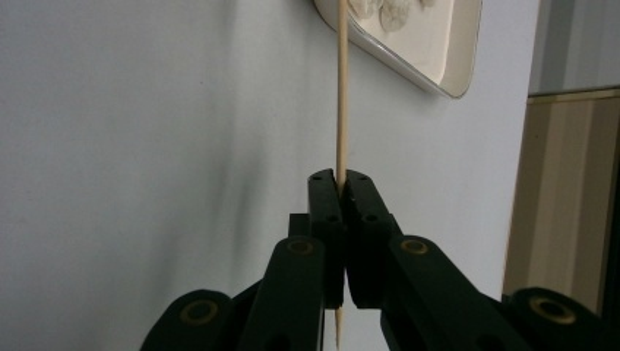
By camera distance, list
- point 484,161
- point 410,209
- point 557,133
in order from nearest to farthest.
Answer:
1. point 410,209
2. point 484,161
3. point 557,133

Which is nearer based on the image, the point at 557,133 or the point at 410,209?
the point at 410,209

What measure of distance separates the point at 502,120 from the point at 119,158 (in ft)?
1.15

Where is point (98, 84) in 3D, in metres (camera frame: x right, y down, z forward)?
(-0.058, -0.025, 0.087)

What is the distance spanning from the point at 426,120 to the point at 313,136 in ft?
0.35

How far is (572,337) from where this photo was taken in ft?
0.16

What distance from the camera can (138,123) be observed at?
94 millimetres

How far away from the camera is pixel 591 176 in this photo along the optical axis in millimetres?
973

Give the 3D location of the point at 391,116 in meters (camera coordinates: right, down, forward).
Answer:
(0.049, -0.035, 0.187)

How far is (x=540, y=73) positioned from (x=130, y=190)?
56.47 inches

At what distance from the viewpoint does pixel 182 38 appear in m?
0.10

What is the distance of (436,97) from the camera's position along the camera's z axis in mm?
223

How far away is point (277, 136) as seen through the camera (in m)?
0.13

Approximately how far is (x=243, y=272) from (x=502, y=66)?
323 millimetres

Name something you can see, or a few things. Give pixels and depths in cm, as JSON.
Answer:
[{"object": "tray", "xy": [446, 66], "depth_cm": 22.2}]

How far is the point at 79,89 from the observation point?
84 millimetres

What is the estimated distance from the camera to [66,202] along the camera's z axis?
84 mm

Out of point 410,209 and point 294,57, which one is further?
point 410,209
